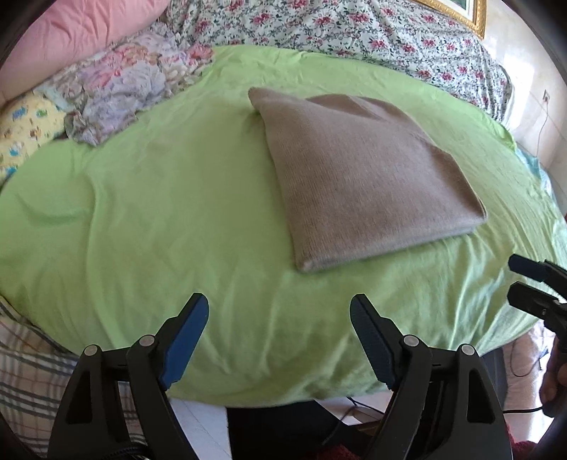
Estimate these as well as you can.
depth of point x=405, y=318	14.8 centimetres
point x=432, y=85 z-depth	46.1 centimetres
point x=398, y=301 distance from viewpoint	15.5 centimetres
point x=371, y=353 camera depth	8.0 centimetres
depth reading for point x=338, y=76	46.3 centimetres
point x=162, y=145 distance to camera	26.4 centimetres
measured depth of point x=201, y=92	40.5 centimetres
